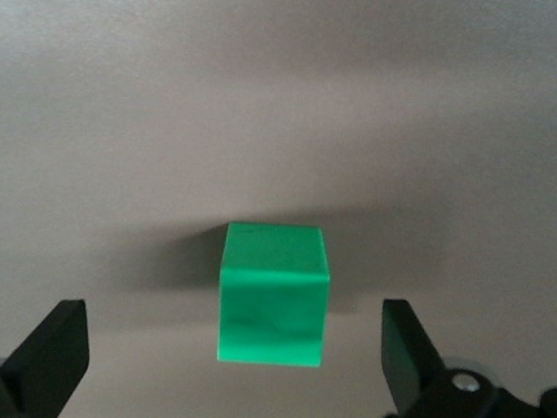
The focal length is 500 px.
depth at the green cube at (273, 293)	16 cm
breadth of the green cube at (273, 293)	3 cm
